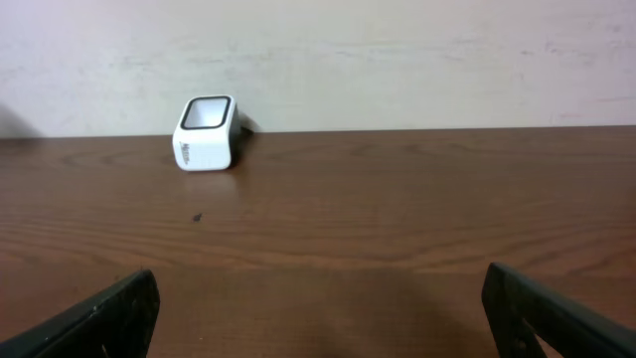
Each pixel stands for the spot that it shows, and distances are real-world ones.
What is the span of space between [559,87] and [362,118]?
1.095 feet

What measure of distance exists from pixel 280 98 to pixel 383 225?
0.331 metres

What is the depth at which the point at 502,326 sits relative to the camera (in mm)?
86

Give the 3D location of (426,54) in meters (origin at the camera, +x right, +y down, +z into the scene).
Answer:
(0.185, -0.204, 0.530)

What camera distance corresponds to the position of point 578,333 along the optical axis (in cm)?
6.2

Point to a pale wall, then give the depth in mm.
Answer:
[398,60], 538 mm

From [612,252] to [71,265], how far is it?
0.557 m

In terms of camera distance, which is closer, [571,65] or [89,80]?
[571,65]

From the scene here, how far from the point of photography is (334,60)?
549 mm

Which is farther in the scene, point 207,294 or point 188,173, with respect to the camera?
point 188,173

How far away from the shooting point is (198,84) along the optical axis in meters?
0.593

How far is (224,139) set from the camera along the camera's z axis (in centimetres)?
48.0

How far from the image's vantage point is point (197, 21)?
535mm

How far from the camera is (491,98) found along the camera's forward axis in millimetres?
559

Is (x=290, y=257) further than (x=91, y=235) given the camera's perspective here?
No

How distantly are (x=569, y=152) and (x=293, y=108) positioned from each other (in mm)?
455

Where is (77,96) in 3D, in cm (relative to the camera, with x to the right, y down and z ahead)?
(-47.0, -15.9, 63.1)

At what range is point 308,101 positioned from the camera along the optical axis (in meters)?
0.593
